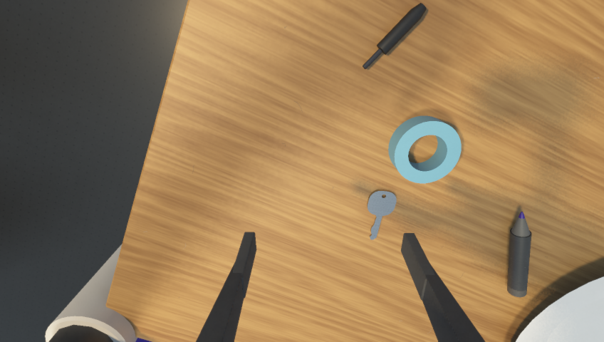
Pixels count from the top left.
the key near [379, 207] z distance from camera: 288 millimetres
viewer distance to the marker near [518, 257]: 296 millimetres
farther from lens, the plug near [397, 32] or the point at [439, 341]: the plug near [397, 32]
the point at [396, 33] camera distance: 222 millimetres
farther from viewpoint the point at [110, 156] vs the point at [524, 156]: the point at [110, 156]
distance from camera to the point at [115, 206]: 1126 millimetres
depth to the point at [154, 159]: 271 millimetres
